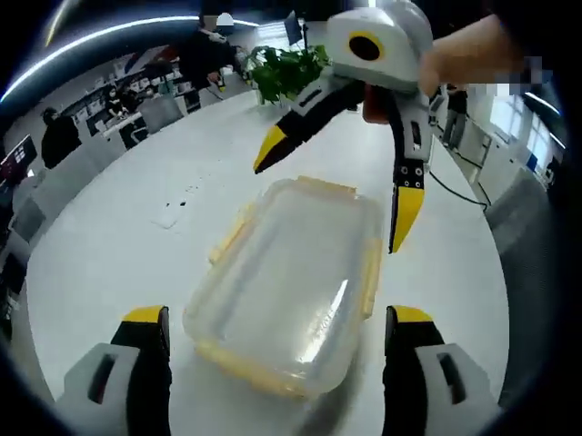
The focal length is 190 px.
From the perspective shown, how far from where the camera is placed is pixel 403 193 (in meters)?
0.122

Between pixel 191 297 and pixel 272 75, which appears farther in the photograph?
pixel 272 75

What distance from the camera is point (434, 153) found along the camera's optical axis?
431 millimetres

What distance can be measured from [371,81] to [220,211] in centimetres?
25.6

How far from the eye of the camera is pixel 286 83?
52.7 centimetres

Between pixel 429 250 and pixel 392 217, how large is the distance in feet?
0.487

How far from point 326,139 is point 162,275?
0.451 meters

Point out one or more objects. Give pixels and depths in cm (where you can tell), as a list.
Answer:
- white table (119, 235): 24.8 cm
- yellow latches (367, 277)
- container (287, 285): 19.3 cm
- potted plant (287, 67): 46.6 cm

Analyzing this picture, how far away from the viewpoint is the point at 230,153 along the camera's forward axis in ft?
1.372

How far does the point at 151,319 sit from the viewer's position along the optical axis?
0.068m

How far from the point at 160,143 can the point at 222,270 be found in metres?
0.610

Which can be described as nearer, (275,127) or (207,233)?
(275,127)

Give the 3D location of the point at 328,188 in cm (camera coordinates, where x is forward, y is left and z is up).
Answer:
(19.8, -4.6, 3.3)

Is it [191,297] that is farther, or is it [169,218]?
[169,218]

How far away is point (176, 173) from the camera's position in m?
0.376

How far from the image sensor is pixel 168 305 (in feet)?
0.564

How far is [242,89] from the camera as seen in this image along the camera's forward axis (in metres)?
1.097

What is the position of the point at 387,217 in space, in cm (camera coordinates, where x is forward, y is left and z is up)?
(25.5, -15.1, 0.3)
